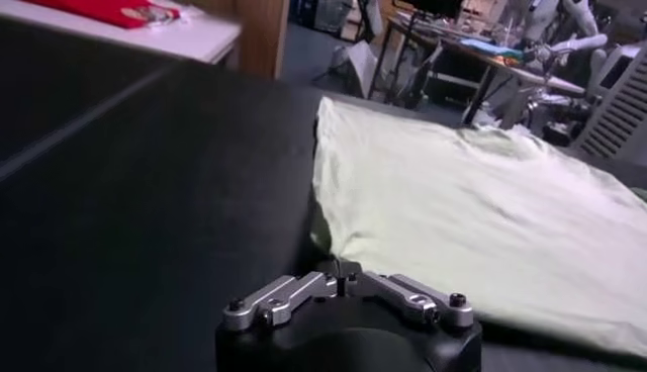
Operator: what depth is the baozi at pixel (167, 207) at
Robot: not in this picture
Operator: Give the pixel coordinates of any fabric.
Robot: (474, 218)
